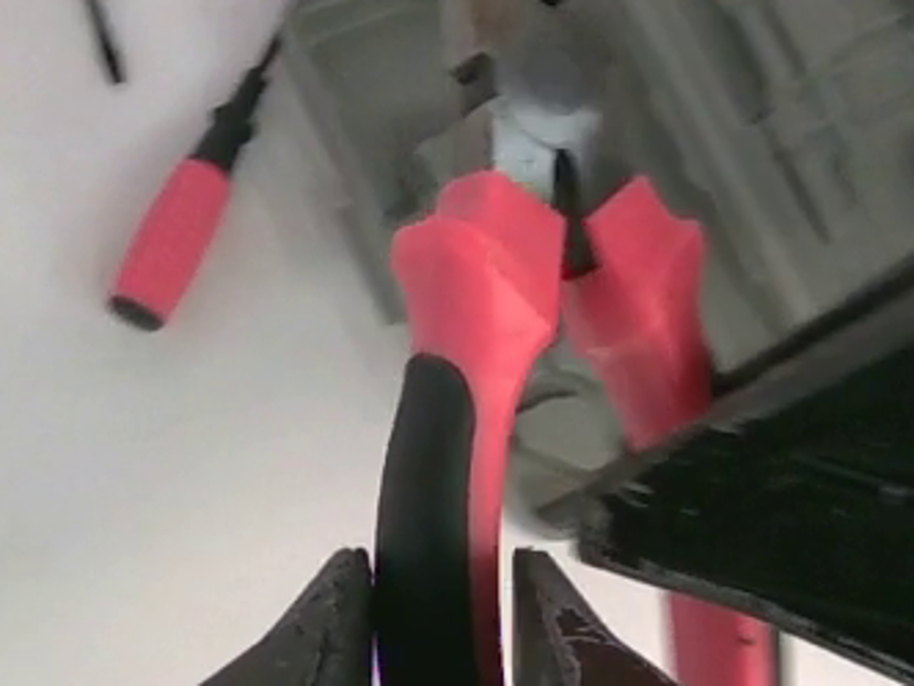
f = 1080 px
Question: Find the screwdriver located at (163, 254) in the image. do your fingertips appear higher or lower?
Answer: Lower.

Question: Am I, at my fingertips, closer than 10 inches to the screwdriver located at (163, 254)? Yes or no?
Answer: Yes.

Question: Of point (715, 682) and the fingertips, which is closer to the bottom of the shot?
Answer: Point (715, 682).

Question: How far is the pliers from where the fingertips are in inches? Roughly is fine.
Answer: 2

